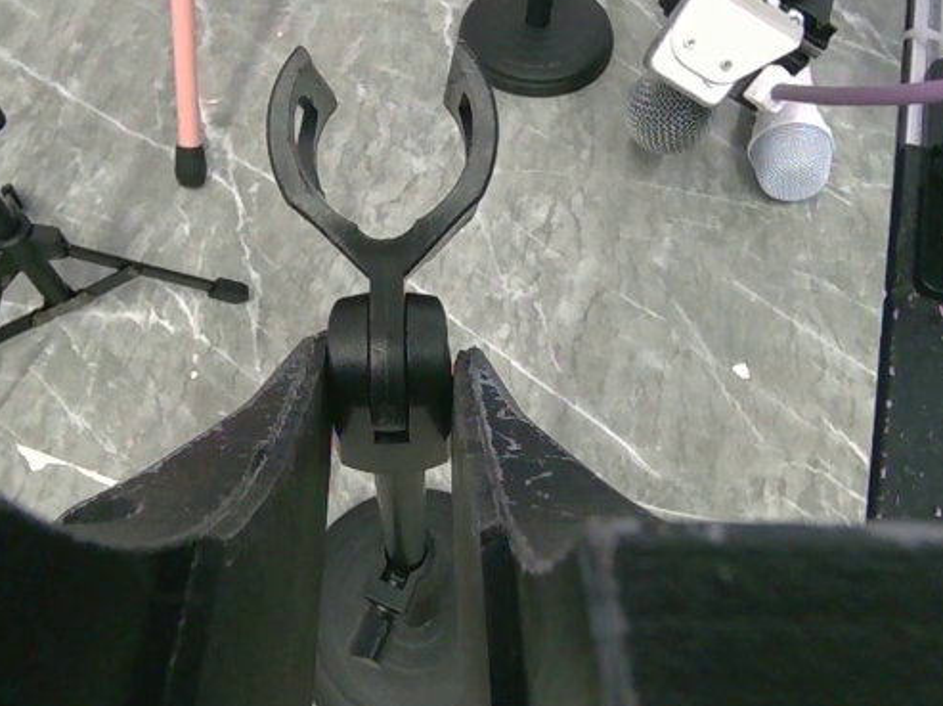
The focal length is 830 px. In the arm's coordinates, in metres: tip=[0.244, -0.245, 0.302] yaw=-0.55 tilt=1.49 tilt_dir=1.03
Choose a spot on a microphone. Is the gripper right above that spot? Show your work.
Microphone: at (670, 117)
Where the gripper would land: (400, 362)
Gap right in the image: about 0.133 m
Gap up in the image: about 0.280 m
Image right, in the arm's axes = (cos(yaw), sin(yaw)) = (cos(-0.55), sin(-0.55)) = (0.853, -0.523)
Image up, in the arm's axes = (-sin(yaw), cos(yaw)) = (0.523, 0.853)
Move = gap right * image right + gap up * image up = 0.133 * (0.853, -0.523) + 0.280 * (0.523, 0.853) = (0.260, 0.169) m
Target = tip + move = (0.244, -0.245) + (0.260, 0.169) = (0.504, -0.076) m
Length of the move = sqrt(0.260^2 + 0.169^2) = 0.310 m
Lined up (within 0.02 m)? 0.310 >= 0.02, so no
